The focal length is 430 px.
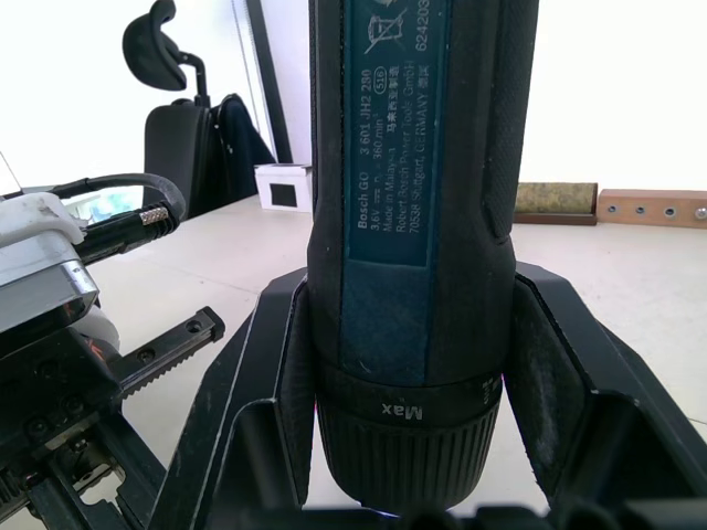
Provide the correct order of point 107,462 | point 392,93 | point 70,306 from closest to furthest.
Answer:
point 392,93, point 70,306, point 107,462

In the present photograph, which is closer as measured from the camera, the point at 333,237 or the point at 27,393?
the point at 333,237

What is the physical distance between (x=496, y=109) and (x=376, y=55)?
0.061 ft

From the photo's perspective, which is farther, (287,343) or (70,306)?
(70,306)

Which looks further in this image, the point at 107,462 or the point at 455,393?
the point at 107,462

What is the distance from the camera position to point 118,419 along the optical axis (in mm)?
145

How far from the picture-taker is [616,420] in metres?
0.058

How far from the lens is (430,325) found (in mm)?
69

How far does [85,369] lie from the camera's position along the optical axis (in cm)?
13.1

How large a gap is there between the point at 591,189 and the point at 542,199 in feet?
0.185

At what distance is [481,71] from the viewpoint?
60mm

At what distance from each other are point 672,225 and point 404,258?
0.547 m

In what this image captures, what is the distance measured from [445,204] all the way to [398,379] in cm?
3.0

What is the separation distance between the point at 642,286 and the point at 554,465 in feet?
1.260

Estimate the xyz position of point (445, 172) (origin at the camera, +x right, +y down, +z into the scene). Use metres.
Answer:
(0.013, -0.013, 0.063)

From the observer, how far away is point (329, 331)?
0.247 ft

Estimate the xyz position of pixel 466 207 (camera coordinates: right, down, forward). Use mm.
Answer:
(17, -8, 65)

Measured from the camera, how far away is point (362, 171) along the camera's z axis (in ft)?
0.215

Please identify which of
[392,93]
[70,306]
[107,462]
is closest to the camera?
[392,93]

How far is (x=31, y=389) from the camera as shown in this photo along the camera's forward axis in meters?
0.121

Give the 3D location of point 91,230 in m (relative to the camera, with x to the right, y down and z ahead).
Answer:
(-0.065, -0.008, 0.108)

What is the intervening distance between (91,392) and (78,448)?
0.063 ft

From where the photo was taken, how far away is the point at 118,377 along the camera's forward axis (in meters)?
0.146
